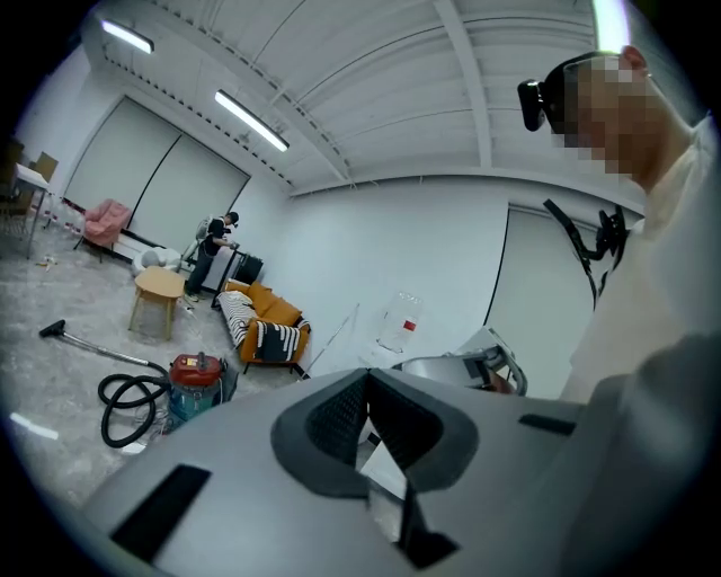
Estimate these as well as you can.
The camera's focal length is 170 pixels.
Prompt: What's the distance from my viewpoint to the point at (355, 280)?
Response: about 1.84 m

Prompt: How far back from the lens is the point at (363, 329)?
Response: about 1.61 m

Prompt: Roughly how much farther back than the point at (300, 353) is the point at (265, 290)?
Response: about 0.61 m

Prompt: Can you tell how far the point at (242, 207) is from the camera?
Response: about 2.88 m

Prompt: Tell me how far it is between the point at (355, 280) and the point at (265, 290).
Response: about 1.56 m

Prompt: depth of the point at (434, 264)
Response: about 1.44 m

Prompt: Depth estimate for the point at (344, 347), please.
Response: about 1.66 m

